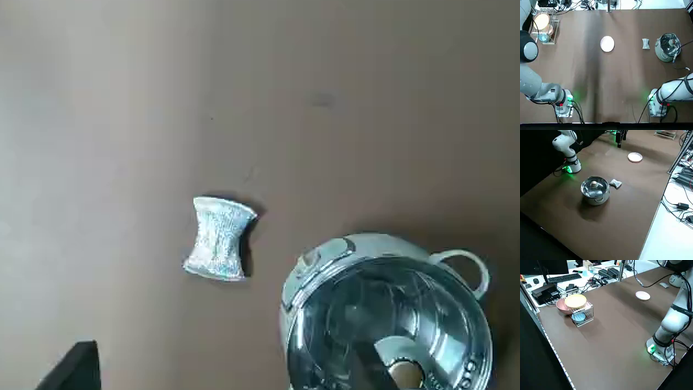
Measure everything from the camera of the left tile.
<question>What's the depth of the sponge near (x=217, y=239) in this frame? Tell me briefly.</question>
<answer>It's roughly 622 mm from the lens.</answer>
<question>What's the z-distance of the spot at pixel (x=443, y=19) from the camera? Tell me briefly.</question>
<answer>About 596 mm.</answer>
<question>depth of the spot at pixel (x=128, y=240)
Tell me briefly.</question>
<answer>The depth is 637 mm.</answer>
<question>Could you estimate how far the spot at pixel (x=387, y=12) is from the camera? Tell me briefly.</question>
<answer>597 mm.</answer>
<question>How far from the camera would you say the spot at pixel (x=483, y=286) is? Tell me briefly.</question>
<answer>About 514 mm.</answer>
